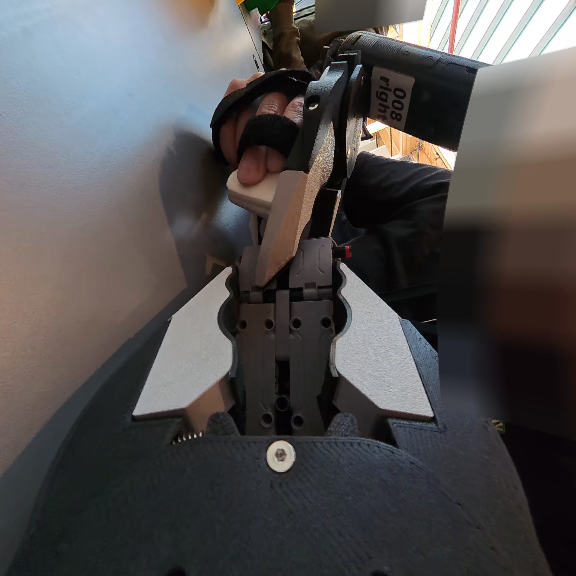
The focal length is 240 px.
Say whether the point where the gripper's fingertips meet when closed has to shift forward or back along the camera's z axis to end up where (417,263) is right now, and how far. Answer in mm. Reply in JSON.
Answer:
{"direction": "forward", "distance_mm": 175}

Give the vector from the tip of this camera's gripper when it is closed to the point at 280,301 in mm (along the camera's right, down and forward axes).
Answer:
(-3, 21, -25)

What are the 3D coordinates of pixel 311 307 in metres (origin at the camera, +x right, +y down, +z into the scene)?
(0.012, 0.010, 0.125)

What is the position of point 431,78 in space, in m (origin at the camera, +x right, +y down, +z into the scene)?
(0.085, -0.123, 0.142)

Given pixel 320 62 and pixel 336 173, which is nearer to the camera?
pixel 336 173

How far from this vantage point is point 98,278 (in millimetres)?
88

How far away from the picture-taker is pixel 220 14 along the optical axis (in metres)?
0.340

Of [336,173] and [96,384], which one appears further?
[336,173]

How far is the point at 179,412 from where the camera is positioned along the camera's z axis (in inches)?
2.46

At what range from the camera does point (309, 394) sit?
0.112 meters

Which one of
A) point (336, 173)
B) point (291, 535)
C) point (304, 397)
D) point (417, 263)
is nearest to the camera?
point (291, 535)

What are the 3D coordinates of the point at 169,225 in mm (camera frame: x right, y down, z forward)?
(-64, -34, 130)

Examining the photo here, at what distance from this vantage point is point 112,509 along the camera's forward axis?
4.3 cm

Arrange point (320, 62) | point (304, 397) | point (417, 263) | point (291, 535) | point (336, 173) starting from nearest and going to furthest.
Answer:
point (291, 535) < point (304, 397) < point (336, 173) < point (417, 263) < point (320, 62)

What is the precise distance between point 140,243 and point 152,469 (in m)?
0.092

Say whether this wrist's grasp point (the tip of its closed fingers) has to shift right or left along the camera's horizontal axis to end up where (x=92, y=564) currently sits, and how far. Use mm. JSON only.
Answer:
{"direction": "left", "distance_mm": 30}

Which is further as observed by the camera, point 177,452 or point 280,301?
point 280,301

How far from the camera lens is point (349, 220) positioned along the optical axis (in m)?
0.432

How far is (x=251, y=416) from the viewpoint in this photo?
0.367ft

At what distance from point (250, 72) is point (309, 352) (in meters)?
0.519

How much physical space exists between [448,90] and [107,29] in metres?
0.188

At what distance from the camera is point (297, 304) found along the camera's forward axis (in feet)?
0.418

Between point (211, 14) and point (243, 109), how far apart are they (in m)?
0.266

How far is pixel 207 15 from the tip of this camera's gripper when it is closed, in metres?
0.346

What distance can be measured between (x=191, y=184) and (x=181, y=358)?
128 mm

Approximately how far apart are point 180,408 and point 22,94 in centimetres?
11.5

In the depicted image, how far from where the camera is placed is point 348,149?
0.572 feet
